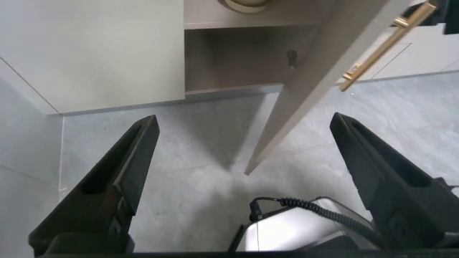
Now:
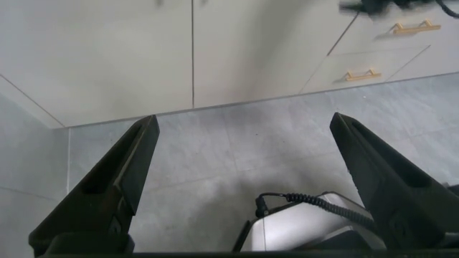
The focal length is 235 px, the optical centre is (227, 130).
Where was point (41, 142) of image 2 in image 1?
[36, 127]
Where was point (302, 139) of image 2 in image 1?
[291, 132]
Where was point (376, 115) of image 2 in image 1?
[363, 111]
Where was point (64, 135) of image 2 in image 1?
[58, 121]
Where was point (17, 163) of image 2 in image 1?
[12, 143]
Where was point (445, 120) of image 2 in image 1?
[429, 118]
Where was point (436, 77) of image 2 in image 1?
[421, 77]
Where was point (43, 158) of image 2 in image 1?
[37, 141]
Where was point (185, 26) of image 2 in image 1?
[177, 13]
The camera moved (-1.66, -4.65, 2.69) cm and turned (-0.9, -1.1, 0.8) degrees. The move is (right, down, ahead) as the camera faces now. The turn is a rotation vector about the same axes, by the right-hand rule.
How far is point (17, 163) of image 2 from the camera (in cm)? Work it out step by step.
Same point in image 1: (12, 143)
Lens distortion: small
With the camera's turn undone = (12, 143) rotated by (0.9, 1.1, -0.8) degrees = (20, 142)
Parallax in y = 142 - 163 = -21 px
Pixels from centre = 142 - 130 = 12 px
Depth = (focal length * move down - pixels from centre * move ahead) / parallax = (235 * (-4.65) - 12 * 2.69) / (-21) = (-1092.75 - 32.28) / (-21) = -1125.03 / (-21) = 53.6 cm
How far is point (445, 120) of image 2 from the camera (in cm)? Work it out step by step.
Same point in image 1: (429, 118)
Lens distortion: too large to triangulate
Depth ~ 111.4 cm
